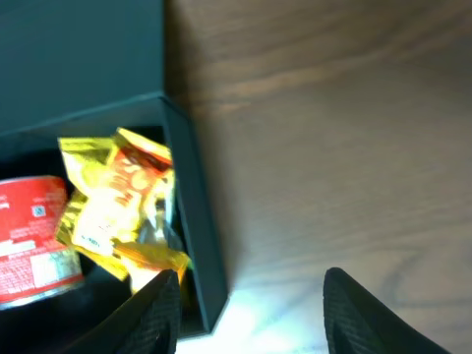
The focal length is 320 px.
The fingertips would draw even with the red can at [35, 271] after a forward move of 12.5 centimetres.
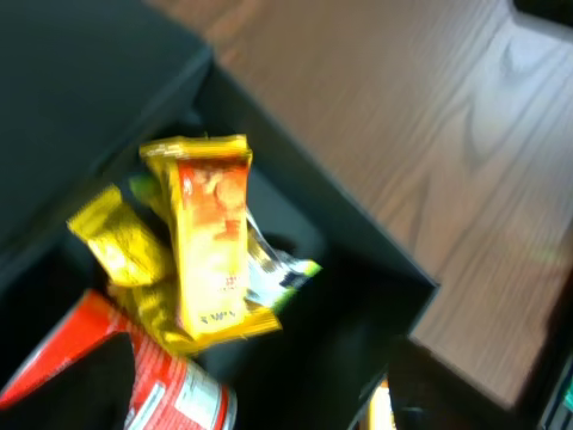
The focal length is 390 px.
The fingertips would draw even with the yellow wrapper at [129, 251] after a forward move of 10.3 centimetres.
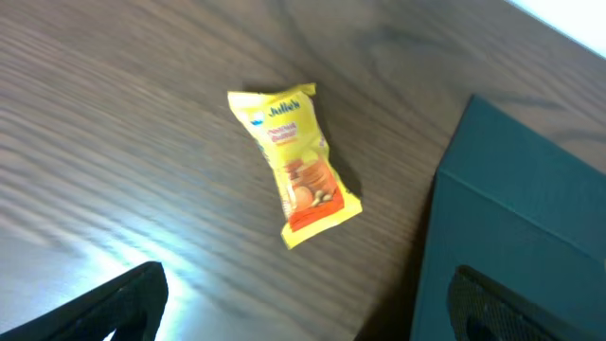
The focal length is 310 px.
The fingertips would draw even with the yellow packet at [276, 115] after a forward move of 14.0 centimetres.
